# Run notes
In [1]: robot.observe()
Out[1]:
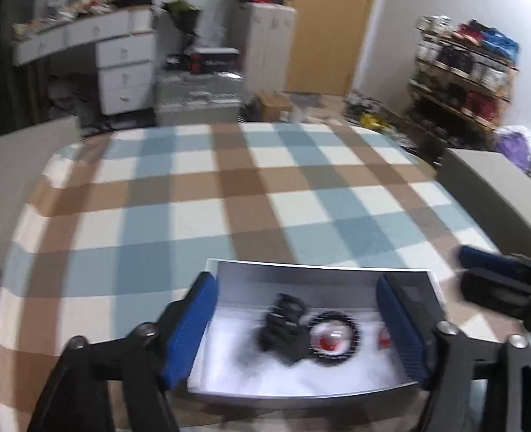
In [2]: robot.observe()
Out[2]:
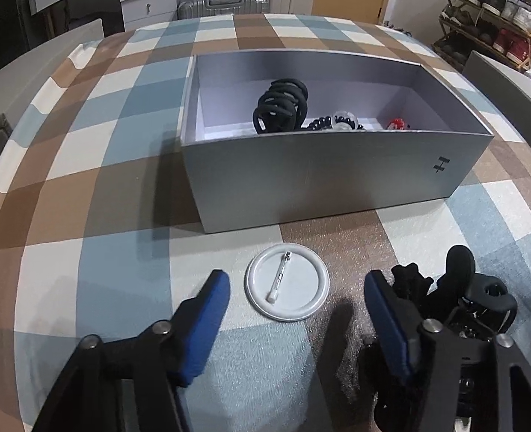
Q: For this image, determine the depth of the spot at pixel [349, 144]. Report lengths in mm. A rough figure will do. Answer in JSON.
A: {"estimate_mm": 108}
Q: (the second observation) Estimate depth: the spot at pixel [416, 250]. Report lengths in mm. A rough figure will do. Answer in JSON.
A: {"estimate_mm": 143}
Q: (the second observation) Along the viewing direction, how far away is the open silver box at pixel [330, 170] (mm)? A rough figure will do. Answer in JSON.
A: {"estimate_mm": 121}
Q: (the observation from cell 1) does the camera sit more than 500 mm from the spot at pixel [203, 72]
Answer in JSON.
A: {"estimate": true}
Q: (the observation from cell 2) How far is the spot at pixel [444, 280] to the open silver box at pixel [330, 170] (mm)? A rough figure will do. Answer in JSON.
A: {"estimate_mm": 77}
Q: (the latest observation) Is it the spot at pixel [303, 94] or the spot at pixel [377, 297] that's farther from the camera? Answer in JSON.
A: {"estimate": "spot at pixel [303, 94]"}
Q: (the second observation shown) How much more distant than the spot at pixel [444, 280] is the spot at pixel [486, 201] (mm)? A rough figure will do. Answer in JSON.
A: {"estimate_mm": 67}
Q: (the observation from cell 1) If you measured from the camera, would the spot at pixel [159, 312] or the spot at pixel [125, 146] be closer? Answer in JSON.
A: {"estimate": "spot at pixel [159, 312]"}
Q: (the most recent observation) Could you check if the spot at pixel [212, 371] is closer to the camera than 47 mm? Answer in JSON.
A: {"estimate": false}
